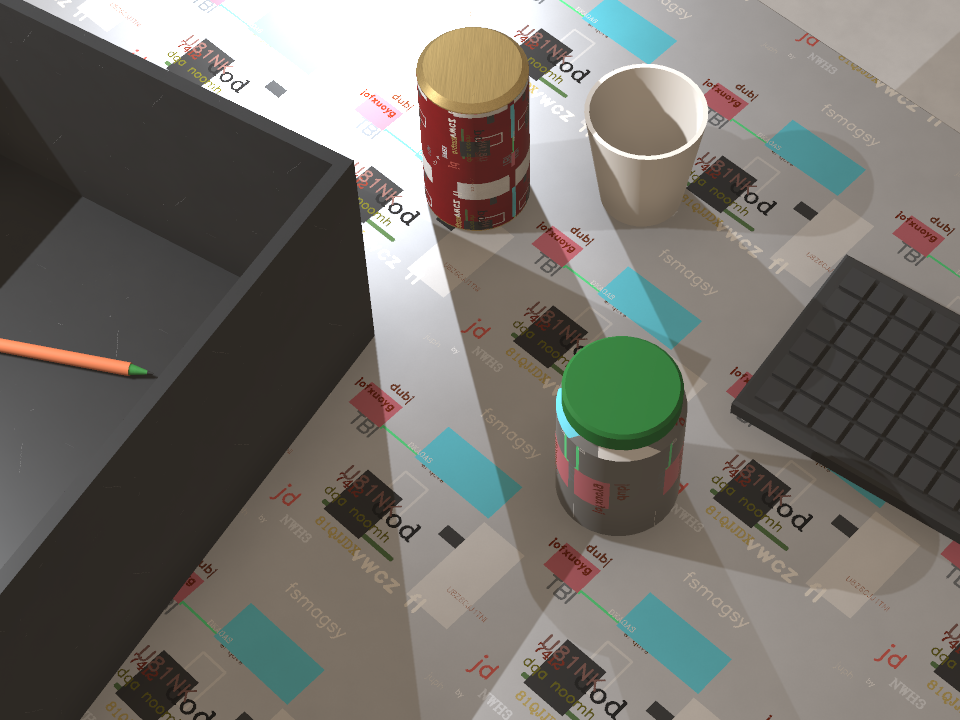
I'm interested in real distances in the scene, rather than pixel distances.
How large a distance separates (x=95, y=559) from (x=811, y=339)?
443mm

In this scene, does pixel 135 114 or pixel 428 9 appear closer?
pixel 135 114

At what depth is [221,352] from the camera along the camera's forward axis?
111.8 cm

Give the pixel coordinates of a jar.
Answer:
(620, 435)

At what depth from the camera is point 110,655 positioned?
3.827 ft

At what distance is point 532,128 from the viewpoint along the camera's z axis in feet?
4.541

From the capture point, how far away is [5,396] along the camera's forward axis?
1.280 m

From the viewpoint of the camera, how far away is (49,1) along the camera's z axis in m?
1.454

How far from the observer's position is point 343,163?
1.157m

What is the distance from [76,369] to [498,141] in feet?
0.939

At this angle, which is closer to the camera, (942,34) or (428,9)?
(428,9)

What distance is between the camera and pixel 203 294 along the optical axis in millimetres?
1316

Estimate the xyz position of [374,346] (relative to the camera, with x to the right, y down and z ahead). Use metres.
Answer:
(-0.063, -0.008, 1.296)

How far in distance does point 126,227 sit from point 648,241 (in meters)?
0.325

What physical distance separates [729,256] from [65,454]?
418 mm

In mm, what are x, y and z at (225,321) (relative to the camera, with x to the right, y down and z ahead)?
(-131, -20, 1106)

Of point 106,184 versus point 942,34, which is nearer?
point 106,184

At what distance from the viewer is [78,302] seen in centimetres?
131.5
